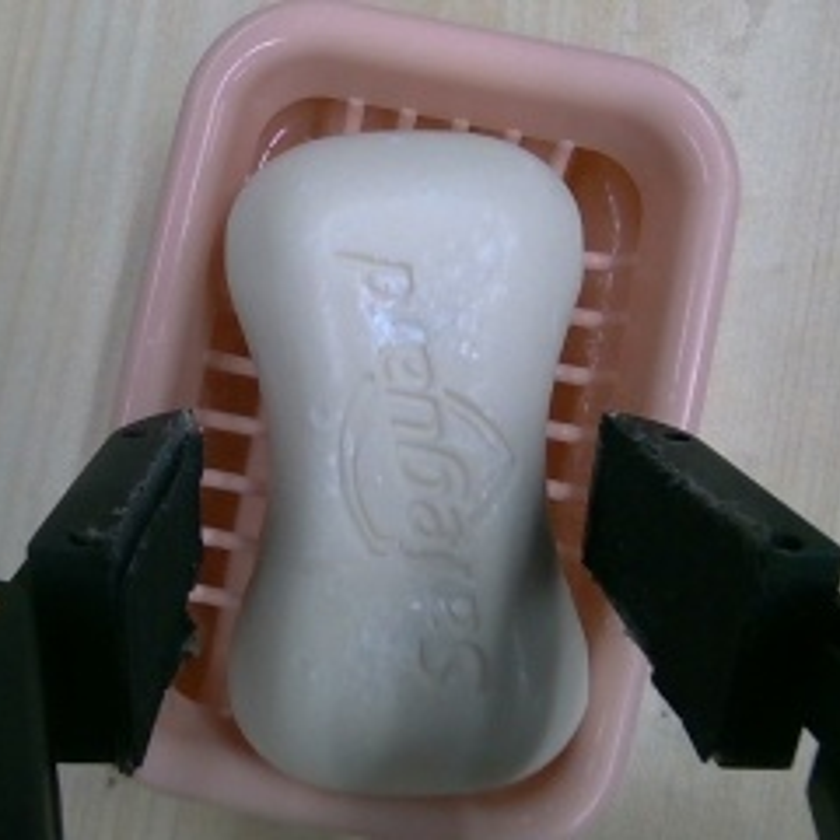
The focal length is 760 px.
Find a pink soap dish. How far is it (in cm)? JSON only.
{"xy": [327, 68], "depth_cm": 12.4}
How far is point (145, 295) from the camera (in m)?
0.119
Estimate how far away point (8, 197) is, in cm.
14.7
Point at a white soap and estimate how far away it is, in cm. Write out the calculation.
Location: (407, 652)
Edges: (404, 134), (410, 792)
Apparent span = √((410 - 404)² + (792 - 134)²) = 658 px
Actual span ≈ 9.1 cm
Depth = focal length × actual span / apparent span = 760 × 9.1 / 658 = 10.5 cm
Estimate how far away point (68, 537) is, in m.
0.069
